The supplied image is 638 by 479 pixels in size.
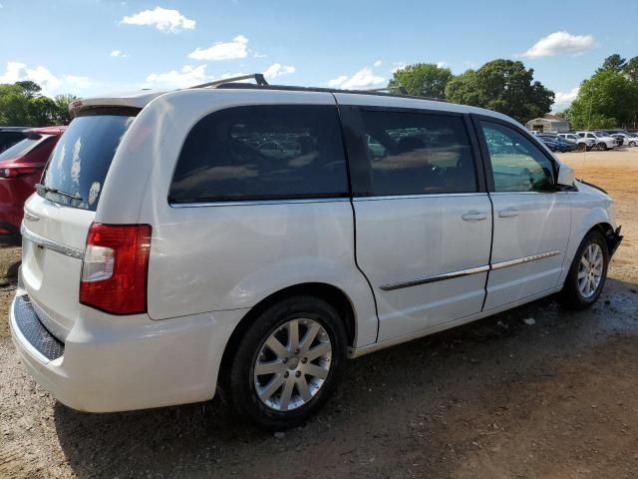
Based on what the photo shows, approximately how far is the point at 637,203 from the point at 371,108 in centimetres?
1093

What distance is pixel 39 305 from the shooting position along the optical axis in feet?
8.98

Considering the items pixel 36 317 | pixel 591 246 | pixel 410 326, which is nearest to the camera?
pixel 36 317

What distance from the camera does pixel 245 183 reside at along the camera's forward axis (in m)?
2.57

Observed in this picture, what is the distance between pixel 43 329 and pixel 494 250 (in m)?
2.90

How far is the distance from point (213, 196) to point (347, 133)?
0.93 metres

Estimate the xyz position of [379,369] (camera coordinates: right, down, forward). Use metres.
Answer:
(0.43, 0.92, 3.67)

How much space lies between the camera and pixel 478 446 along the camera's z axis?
278cm

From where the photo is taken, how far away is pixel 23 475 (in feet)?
8.31

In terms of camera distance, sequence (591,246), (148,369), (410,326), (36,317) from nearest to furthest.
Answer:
(148,369) → (36,317) → (410,326) → (591,246)

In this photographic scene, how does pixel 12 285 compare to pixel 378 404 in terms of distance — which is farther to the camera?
pixel 12 285

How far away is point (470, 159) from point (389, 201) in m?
0.94

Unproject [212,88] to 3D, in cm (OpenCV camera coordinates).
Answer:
(-55, -78, 269)

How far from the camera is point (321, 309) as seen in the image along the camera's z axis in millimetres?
2818

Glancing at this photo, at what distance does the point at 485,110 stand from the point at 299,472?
283 cm

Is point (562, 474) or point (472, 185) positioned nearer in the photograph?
point (562, 474)

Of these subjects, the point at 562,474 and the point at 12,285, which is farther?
the point at 12,285

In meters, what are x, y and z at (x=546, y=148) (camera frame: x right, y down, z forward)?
(1.90, -0.76, 4.31)

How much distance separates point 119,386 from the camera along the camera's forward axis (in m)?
2.32

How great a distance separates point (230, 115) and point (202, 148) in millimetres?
246

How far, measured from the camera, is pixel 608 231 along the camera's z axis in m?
4.96

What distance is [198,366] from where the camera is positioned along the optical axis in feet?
8.08

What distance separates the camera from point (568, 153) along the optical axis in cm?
4588
